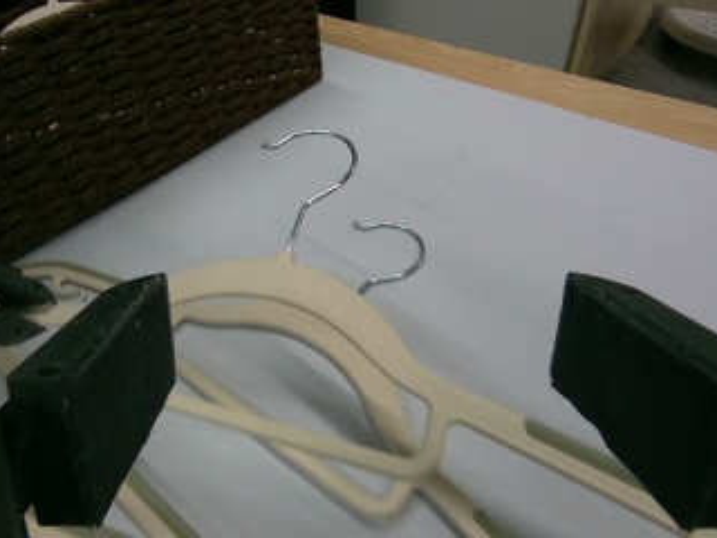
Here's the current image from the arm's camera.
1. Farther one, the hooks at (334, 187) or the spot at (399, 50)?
spot at (399, 50)
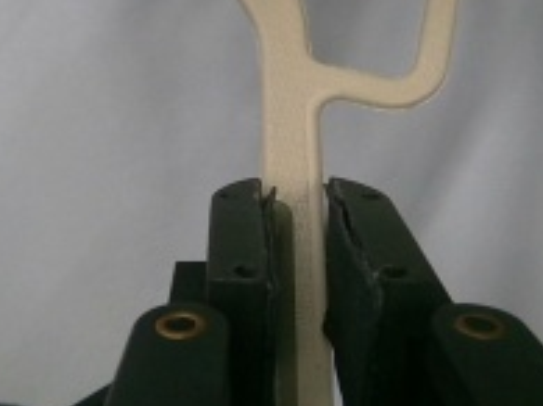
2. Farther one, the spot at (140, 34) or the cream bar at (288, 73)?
spot at (140, 34)
